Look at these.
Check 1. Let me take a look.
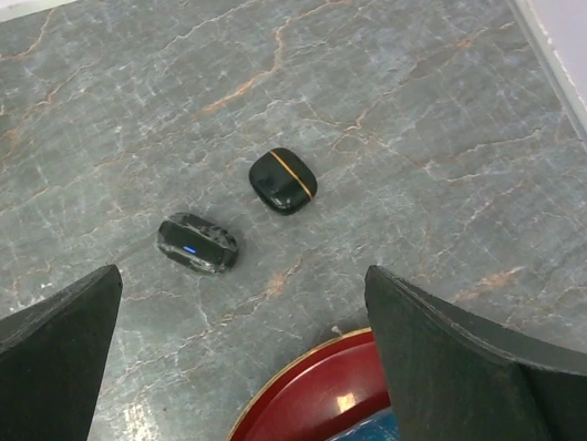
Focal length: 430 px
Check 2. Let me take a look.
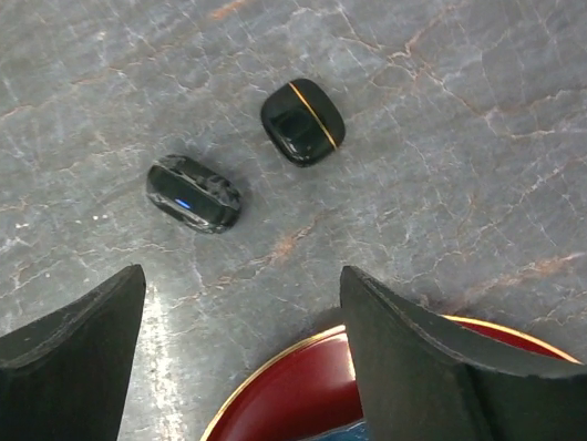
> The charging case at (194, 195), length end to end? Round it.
7 centimetres
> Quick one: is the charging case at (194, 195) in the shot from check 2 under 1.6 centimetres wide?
No
